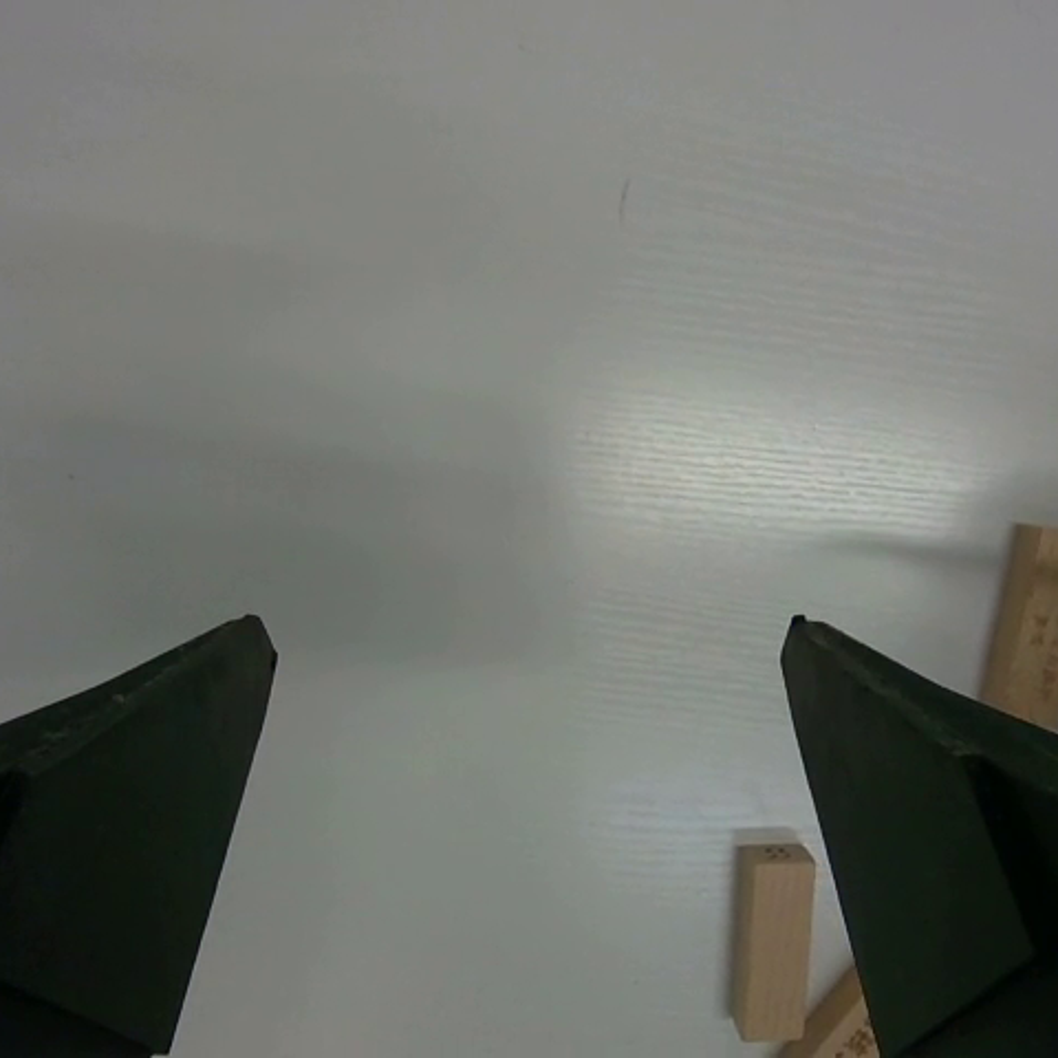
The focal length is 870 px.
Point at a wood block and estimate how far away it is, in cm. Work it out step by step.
Location: (776, 871)
Edge pixels: (735, 942), (810, 944)
Apparent size = √((810 - 735)² + (944 - 942)²) = 75 px
True size ≈ 2.8 cm
Distance = focal length × true size / apparent size = 870 × 2.8 / 75 = 32.5 cm
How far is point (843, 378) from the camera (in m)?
0.311
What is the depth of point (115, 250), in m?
0.285
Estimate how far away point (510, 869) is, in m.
0.325
